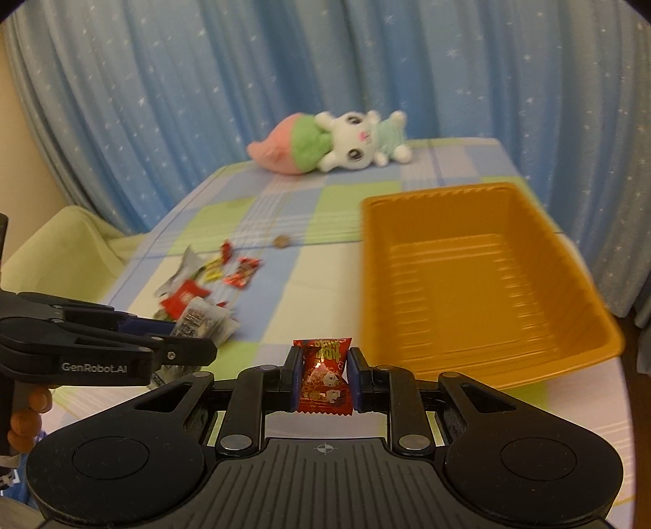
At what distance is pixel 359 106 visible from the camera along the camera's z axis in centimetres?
68.8

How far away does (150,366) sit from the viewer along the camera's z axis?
4.87 inches

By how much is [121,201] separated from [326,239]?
1.229 metres

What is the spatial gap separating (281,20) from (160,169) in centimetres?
68.4

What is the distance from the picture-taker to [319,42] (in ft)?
1.826

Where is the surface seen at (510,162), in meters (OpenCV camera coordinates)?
(0.376, -0.241, 0.501)

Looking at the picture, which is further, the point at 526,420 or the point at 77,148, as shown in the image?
the point at 77,148

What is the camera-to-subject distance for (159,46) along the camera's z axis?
0.630m

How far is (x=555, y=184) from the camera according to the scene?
2.327ft

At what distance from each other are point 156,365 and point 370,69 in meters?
0.772

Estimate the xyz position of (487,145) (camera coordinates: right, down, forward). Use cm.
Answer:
(37.4, -31.3, 57.8)

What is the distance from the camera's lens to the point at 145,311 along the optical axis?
43.4 cm

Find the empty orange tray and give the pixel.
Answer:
(488,285)

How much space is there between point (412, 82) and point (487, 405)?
0.832 metres

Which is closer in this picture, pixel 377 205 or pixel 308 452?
pixel 308 452

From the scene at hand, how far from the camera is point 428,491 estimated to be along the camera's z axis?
0.042m

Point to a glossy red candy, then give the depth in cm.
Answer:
(324, 377), 12.9 cm

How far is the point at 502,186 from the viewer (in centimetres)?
33.4
